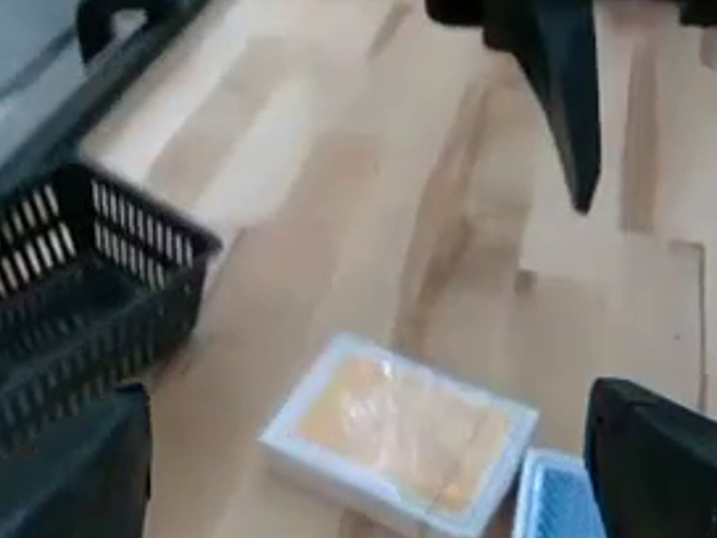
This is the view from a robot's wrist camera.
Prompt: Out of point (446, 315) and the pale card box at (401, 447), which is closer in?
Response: pale card box at (401, 447)

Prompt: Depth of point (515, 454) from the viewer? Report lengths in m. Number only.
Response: 0.328

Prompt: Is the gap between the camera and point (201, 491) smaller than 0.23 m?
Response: No.

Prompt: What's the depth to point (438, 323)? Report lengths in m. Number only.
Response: 0.404

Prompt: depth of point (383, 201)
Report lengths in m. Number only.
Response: 0.473

